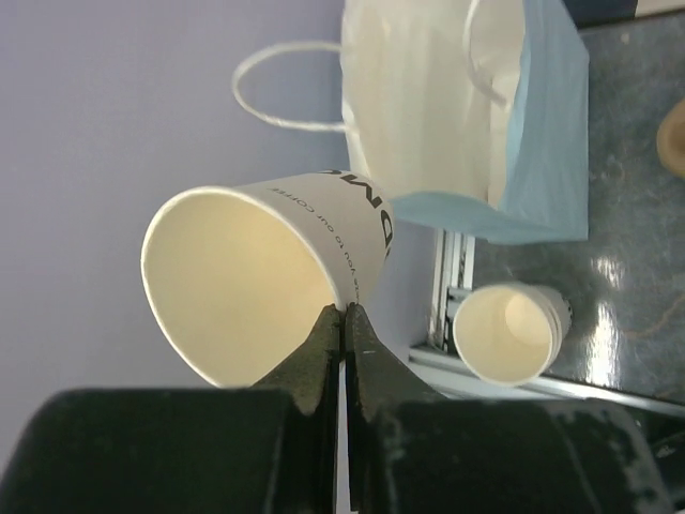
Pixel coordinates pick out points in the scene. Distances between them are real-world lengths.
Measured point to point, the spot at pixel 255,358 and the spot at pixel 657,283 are forty-two centimetres apart.
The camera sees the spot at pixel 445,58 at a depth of forty-three centimetres.
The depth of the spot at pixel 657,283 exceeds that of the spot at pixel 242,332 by twenty-three centimetres.
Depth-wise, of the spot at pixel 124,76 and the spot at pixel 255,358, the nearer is the spot at pixel 255,358.
